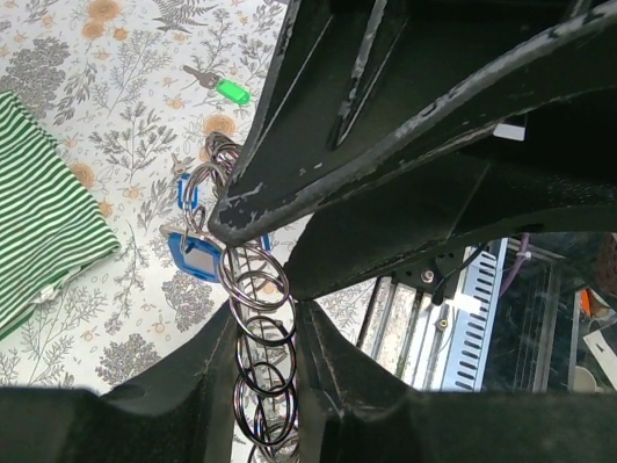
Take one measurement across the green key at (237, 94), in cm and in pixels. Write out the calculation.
True span ≈ 5.2 cm
Edges: (217, 82), (249, 102)
Apparent span = √((249 − 217)² + (102 − 82)²) = 38 px
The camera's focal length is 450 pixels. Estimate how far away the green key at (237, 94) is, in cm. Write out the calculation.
Depth = focal length × true span ÷ apparent span = 450 × 5.2 ÷ 38 = 61.6 cm
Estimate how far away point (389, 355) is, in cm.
47.1
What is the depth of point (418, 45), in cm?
10.2
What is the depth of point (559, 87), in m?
0.085
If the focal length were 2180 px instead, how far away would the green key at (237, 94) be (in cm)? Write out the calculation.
Depth = focal length × true span ÷ apparent span = 2180 × 5.2 ÷ 38 = 298.3 cm
